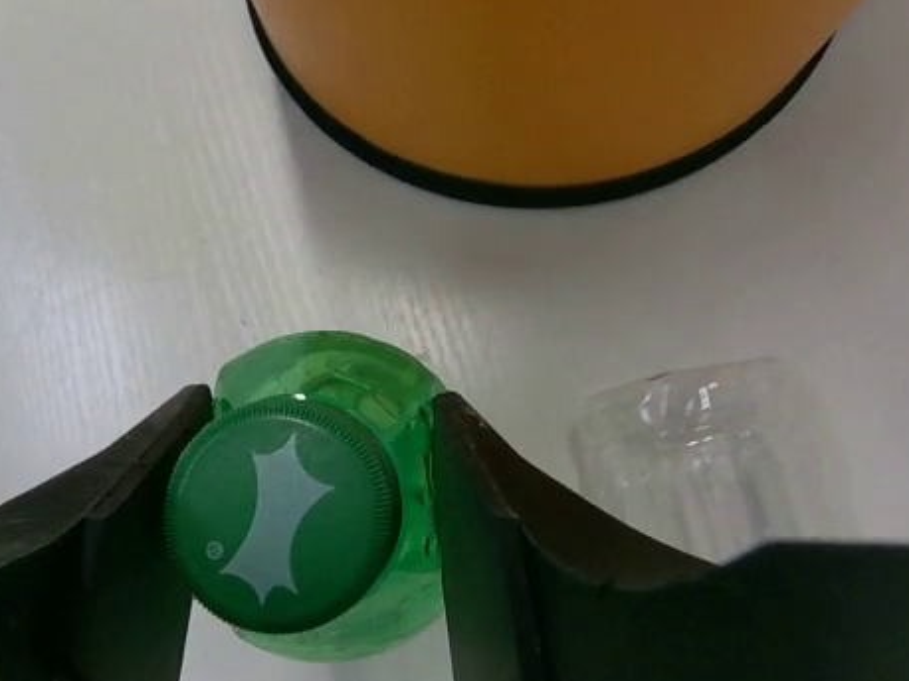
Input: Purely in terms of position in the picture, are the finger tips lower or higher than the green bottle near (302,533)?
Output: higher
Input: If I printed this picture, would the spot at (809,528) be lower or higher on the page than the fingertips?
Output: lower
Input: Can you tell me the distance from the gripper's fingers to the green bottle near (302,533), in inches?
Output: 2.0
